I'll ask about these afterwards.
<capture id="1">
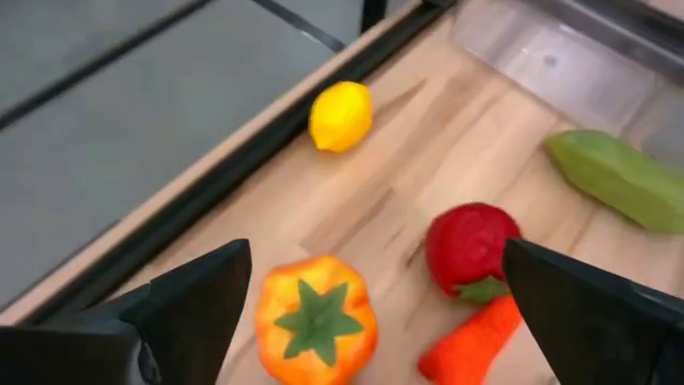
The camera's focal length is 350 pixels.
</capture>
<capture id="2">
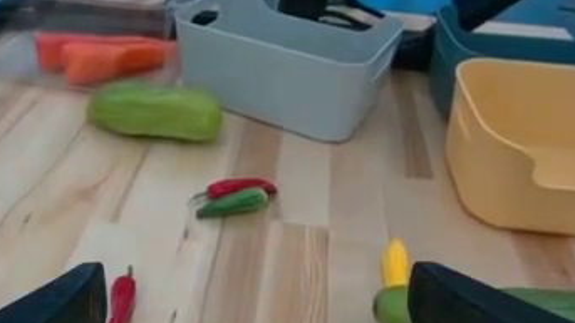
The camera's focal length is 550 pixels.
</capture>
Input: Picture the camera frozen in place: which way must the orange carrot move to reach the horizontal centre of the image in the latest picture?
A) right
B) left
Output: A
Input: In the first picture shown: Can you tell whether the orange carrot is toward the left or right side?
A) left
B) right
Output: B
